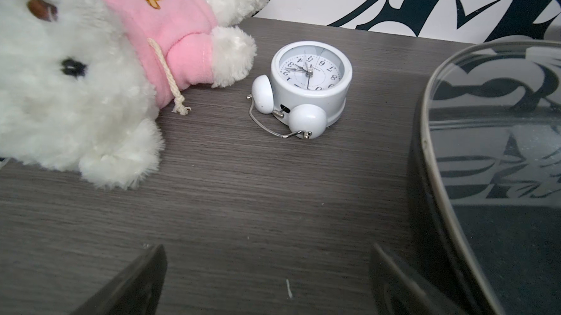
Along where the gripper points, the separation between its tips and the teddy bear at (x=51, y=69) is 6.9 centimeters.
Relative to the end effector, the alarm clock at (x=311, y=76) falls on the right.
Getting the TCP in line with the teddy bear at (x=51, y=69) takes 12.7 centimeters to the left and 6.5 centimeters up.
